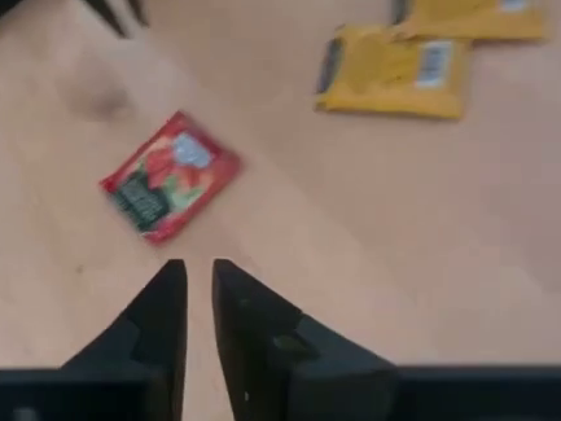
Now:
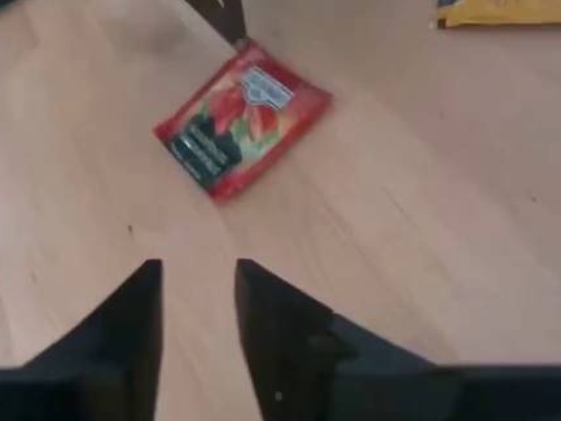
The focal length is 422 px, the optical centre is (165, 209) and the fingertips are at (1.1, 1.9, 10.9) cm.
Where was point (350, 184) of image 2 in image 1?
[256, 231]
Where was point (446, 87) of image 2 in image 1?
[324, 156]
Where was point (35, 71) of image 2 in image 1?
out of view
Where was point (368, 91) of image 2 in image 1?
[270, 158]
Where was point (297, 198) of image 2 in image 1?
[215, 243]
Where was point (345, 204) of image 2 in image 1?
[252, 246]
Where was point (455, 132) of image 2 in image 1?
[331, 191]
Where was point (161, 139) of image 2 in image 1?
[106, 190]
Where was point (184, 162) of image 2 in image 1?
[125, 211]
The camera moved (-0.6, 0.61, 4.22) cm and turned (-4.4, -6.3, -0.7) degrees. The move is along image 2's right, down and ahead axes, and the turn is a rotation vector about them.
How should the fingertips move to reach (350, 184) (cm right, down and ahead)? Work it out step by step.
In image 1: (256, 231)
Lens distortion: small
With the camera's turn undone = (256, 231) rotated by (4.4, 6.3, 0.7) degrees = (306, 200)
Disparity in x = 306 − 350 = -44 px
Pixels from centre = 306 − 165 = 141 px
Depth = (focal length × move right − pixels from centre × move ahead) / disparity = (422 × (-0.6) − 141 × 4.22) / (-44) = (-253.2 − 595.02) / (-44) = -848.22 / (-44) = 19.3 cm
Right of the camera = (x − centre x) × depth / focal length = (350 − 165) × 19.3 / 422 = 8.5 cm
Down from the camera = (y − centre y) × depth / focal length = (184 − 209) × 19.3 / 422 = -1.1 cm
Offset = (right, down, depth) − fingertips = (8.5, -1.1, 19.3) − (1.1, 1.9, 10.9) = (7.4, -3.0, 8.4) cm
Between the fingers? no
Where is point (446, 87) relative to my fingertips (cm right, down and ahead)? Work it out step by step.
In image 1: (324, 156)
Lens distortion: small
With the camera's turn undone = (324, 156) rotated by (4.4, 6.3, 0.7) degrees = (383, 122)
Disparity in x = 383 − 446 = -63 px
Pixels from centre = 383 − 165 = 218 px
Depth = (focal length × move right − pixels from centre × move ahead) / disparity = (422 × (-0.6) − 218 × 4.22) / (-63) = (-253.2 − 919.96) / (-63) = -1173.16 / (-63) = 18.6 cm
Right of the camera ≈ 12.6 cm
Down from the camera ≈ -5.5 cm
Offset = (right, down, depth) − fingertips = (12.6, -5.5, 18.6) − (1.1, 1.9, 10.9) = (11.5, -7.4, 7.7) cm
Between the fingers? no
